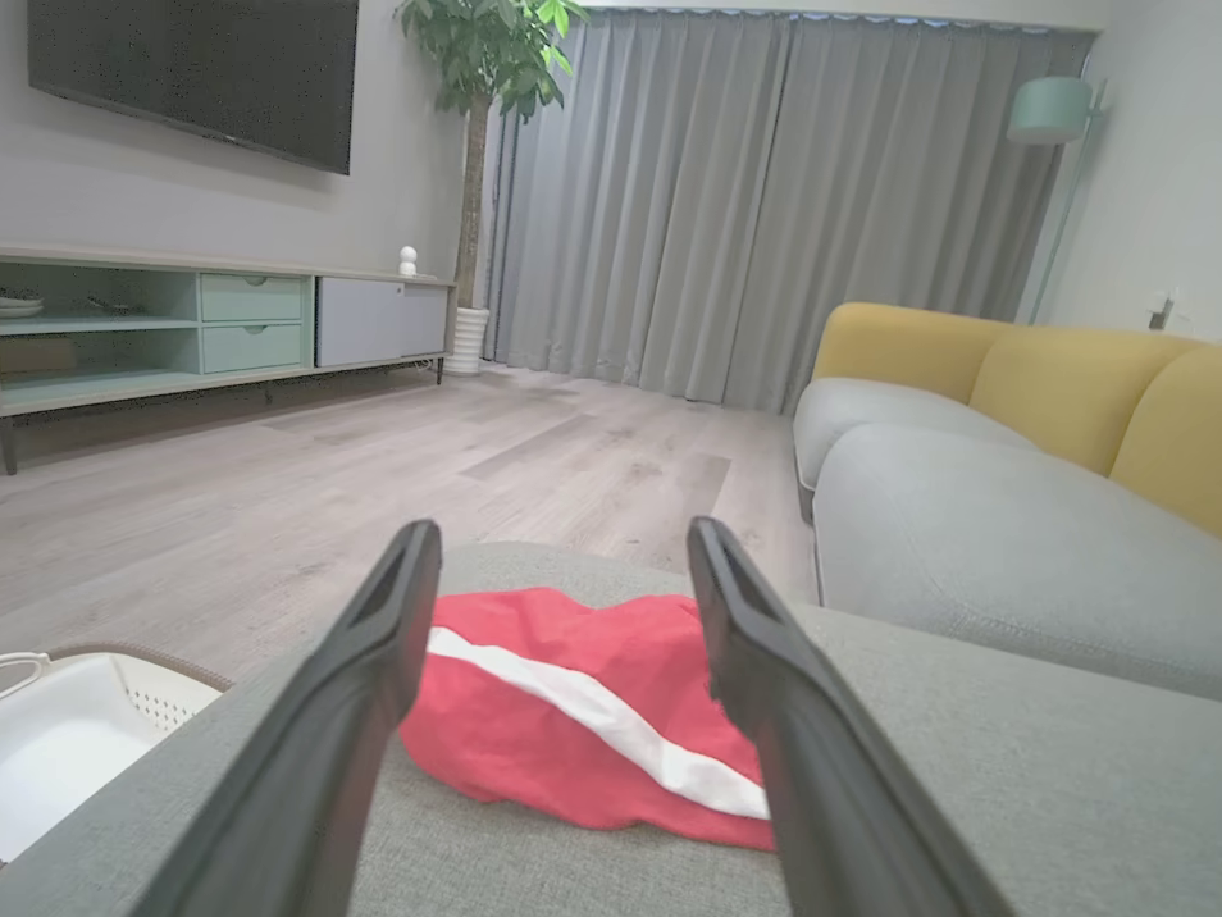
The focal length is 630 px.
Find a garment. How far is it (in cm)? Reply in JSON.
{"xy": [568, 721], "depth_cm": 26.1}
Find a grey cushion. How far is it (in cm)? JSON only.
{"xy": [989, 548], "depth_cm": 71.6}
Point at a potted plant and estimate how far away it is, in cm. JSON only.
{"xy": [488, 40], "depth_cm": 275.1}
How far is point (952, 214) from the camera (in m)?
3.091
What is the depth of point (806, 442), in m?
1.966
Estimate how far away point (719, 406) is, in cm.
364.5
